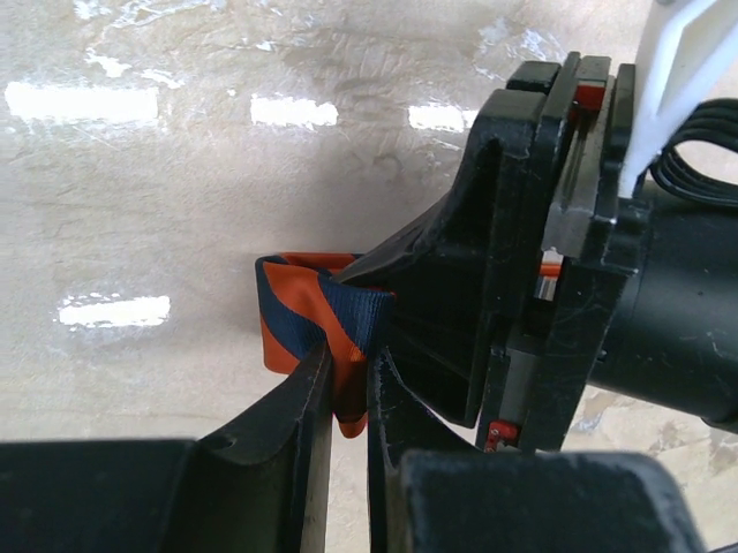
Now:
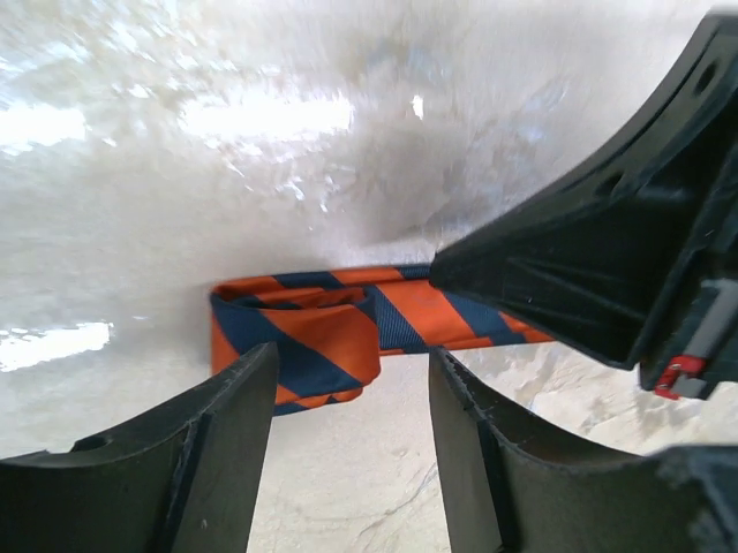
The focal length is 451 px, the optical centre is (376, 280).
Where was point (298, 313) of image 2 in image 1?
moved
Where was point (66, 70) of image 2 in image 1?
[201, 19]
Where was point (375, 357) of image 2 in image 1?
moved
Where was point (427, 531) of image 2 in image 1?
hidden
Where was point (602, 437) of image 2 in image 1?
[669, 465]
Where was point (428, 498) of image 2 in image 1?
hidden
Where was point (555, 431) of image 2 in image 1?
on the gripper
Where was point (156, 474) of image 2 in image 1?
on the gripper
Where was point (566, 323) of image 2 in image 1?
moved
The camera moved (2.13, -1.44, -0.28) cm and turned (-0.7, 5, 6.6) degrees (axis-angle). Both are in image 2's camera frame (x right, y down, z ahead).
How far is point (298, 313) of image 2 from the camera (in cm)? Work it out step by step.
In image 1: it moved, so can't triangulate
Depth by eye ≈ 17.2 cm
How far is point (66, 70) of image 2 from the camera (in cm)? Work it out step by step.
In image 1: (201, 19)
Lens distortion: small
Corrected for the turn = (201, 19) rotated by (0.7, -5, -6.6) degrees = (121, 26)
Parallax in x = 121 - 66 = 55 px
Pixels from centre = 121 - 376 = -255 px
Depth = (focal length * move right - pixels from centre * move ahead) / parallax = (451 * 2.13 - (-255) * (-0.28)) / 55 = (960.63 - 71.4) / 55 = 889.23 / 55 = 16.2 cm
